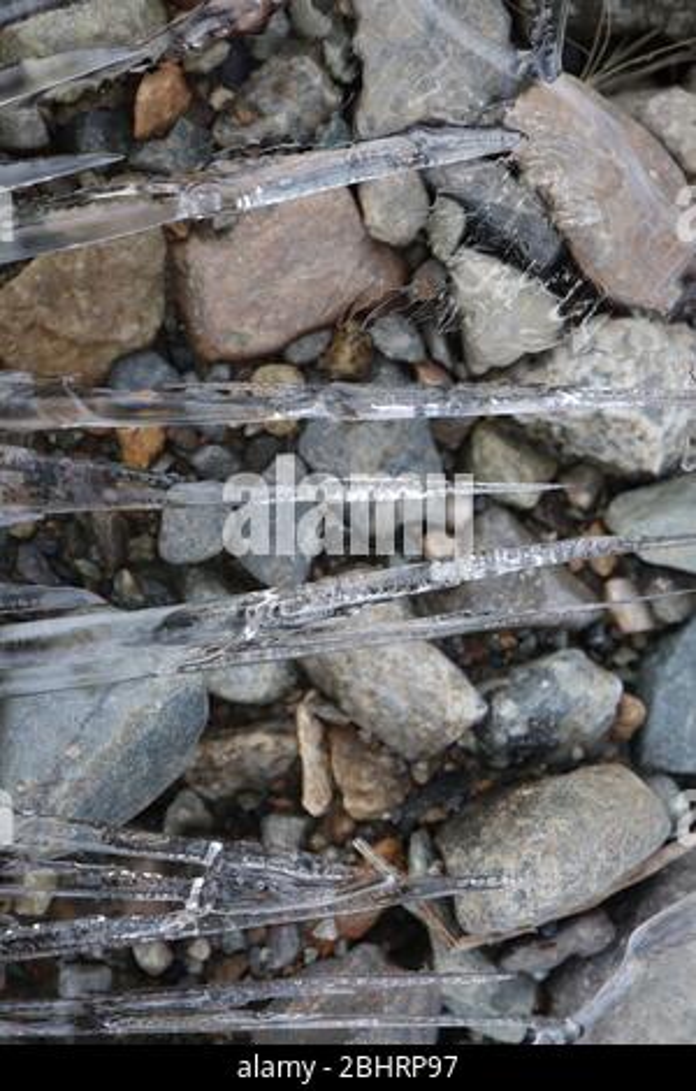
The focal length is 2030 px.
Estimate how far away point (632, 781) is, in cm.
70.6
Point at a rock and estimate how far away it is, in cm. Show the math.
Location: (279, 277)
Endpoints: (182, 312), (377, 244)
Apparent size = √((377 − 182)² + (312 − 244)²) = 207 px
Physical size ≈ 6.9 cm
Depth = focal length × physical size ÷ apparent size = 2030 × 6.9 ÷ 207 = 67.7 cm
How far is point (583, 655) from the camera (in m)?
0.711
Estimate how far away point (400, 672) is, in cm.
69.2
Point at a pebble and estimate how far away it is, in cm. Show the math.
Location: (553, 846)
Endpoints: (458, 899), (660, 802)
Apparent size = √((660 − 458)² + (899 − 802)²) = 224 px
Physical size ≈ 7.6 cm
Depth = focal length × physical size ÷ apparent size = 2030 × 7.6 ÷ 224 = 68.9 cm
